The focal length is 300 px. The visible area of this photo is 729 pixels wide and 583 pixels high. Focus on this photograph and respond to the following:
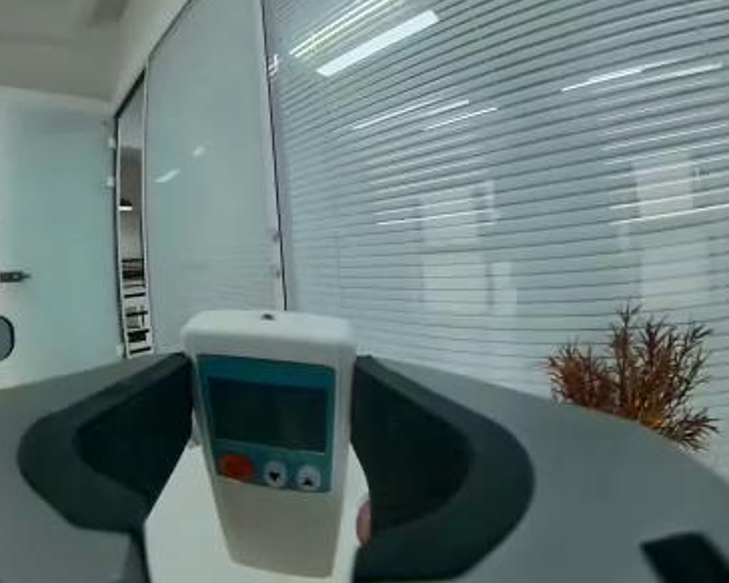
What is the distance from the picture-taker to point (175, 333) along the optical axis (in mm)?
1271

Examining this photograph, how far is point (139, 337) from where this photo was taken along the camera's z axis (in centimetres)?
215.4

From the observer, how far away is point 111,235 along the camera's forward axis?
1855mm

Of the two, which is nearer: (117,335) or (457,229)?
(457,229)

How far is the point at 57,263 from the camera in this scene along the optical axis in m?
1.531

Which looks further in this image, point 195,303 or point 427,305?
point 195,303

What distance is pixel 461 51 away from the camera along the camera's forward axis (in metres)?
0.452

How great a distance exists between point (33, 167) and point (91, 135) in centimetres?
56.1

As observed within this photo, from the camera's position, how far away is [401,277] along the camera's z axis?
2.055 feet

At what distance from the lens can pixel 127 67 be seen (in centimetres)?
135.9

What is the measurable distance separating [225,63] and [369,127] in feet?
2.223

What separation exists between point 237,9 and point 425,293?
1111 millimetres

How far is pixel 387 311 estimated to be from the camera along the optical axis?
0.660m

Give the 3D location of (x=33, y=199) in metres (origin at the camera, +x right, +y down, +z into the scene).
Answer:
(-2.386, -0.516, 1.291)

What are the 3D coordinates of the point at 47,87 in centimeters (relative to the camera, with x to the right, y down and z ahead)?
(-252.4, -152.8, 117.2)

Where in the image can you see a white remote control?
[271,431]

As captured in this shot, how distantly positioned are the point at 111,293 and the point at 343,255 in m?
2.316
